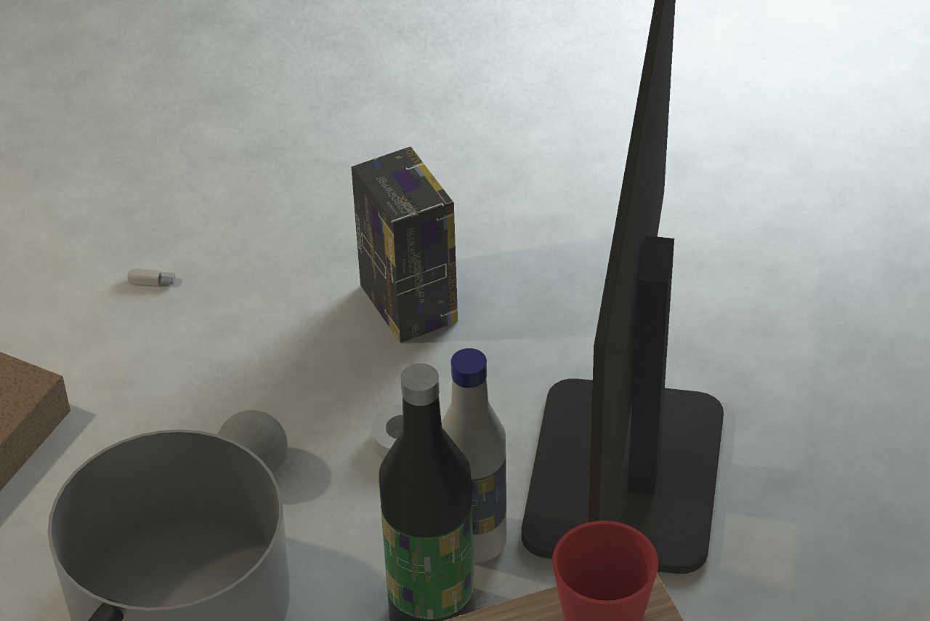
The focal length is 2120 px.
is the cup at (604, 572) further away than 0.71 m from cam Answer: Yep
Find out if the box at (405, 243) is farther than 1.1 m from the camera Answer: Yep
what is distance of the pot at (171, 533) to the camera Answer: 1.94 m
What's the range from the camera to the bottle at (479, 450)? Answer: 1.81 m
